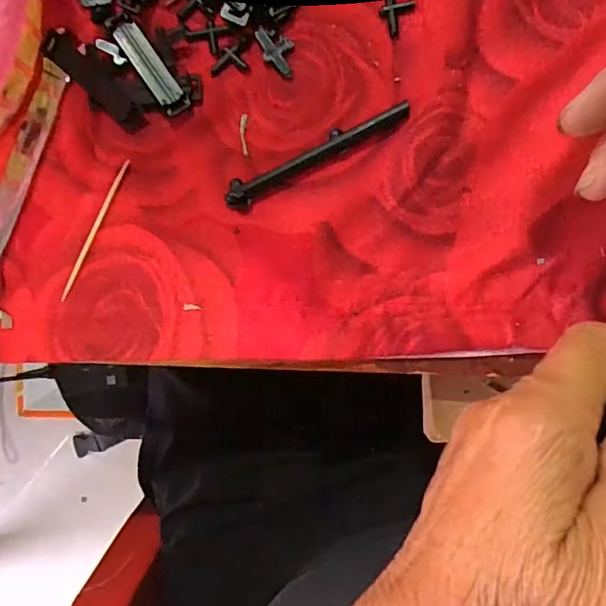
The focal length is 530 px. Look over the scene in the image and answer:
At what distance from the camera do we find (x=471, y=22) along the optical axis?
0.685 ft

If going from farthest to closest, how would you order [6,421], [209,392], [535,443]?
[6,421] > [209,392] > [535,443]

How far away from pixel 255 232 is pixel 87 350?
0.084 meters

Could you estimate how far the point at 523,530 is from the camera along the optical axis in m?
0.130

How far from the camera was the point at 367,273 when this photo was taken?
0.215m

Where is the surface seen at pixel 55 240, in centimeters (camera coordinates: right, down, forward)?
(-10.2, -2.6, 22.0)

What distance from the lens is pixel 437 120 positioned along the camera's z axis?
210 millimetres

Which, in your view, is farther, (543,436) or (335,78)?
(335,78)

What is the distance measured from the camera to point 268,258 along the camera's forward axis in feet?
0.708

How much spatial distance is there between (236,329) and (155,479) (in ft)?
0.535

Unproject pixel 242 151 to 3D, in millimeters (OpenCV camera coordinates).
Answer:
(-24, -62, 216)

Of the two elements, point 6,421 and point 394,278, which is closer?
point 394,278

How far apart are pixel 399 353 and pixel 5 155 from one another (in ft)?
0.591

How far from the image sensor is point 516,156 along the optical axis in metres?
0.210

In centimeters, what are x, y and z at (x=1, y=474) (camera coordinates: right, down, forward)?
(-41.7, 23.7, 73.4)

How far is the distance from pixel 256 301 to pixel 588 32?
0.547 ft

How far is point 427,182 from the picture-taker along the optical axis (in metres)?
0.212

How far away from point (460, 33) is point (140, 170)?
0.138 m

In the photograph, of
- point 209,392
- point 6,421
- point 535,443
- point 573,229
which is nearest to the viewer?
point 535,443

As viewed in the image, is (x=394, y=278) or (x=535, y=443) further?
(x=394, y=278)

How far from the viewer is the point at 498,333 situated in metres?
0.209

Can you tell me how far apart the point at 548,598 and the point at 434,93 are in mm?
174

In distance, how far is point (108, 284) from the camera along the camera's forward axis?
8.62 inches
